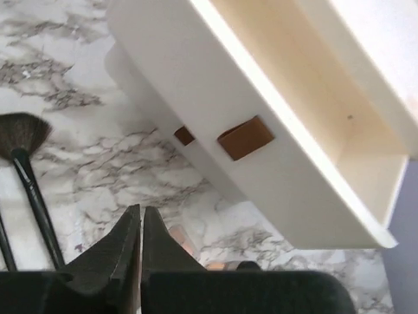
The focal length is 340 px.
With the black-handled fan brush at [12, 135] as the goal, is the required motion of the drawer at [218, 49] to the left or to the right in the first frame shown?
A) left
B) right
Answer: A)
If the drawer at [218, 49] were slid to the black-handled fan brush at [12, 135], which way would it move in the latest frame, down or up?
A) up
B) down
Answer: B)
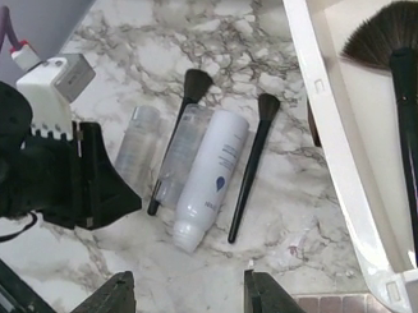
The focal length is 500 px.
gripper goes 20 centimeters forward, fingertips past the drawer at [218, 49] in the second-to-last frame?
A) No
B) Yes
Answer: B)
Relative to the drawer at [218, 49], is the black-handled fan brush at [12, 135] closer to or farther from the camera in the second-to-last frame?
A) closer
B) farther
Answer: B)
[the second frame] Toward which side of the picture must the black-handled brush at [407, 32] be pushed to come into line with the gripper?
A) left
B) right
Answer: A)
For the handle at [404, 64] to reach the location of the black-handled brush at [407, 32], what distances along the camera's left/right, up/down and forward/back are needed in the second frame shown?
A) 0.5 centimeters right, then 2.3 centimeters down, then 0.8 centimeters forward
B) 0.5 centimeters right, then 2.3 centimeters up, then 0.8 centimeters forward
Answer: B)
